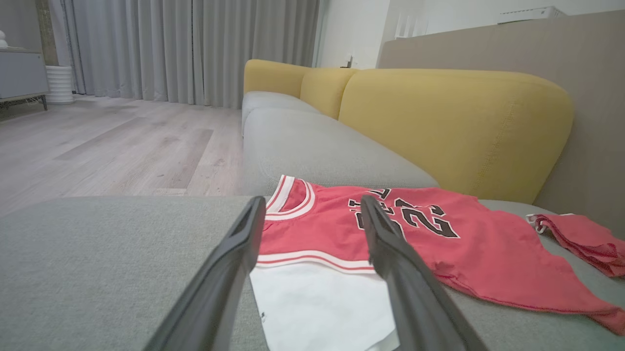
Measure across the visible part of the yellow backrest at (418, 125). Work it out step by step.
Actual span: about 110.6 cm
Edges: (338, 116), (564, 143)
Span in the image = sqrt((564 - 338)^2 + (143 - 116)^2) = 228 px
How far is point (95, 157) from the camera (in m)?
1.277
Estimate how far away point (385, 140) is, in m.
1.076
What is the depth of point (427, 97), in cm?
85.2
